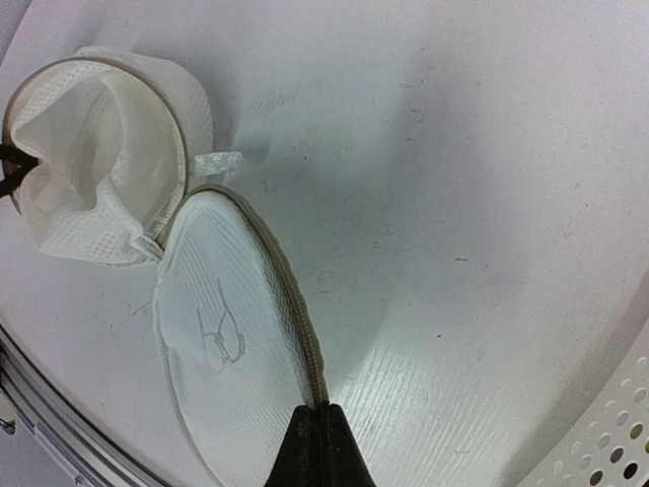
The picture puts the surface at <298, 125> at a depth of 20.4 cm.
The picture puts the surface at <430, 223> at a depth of 18.3 cm.
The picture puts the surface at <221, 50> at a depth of 22.1 cm.
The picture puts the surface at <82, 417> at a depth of 25.7 cm.
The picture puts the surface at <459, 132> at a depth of 17.9 cm.
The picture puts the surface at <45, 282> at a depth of 27.0 cm.
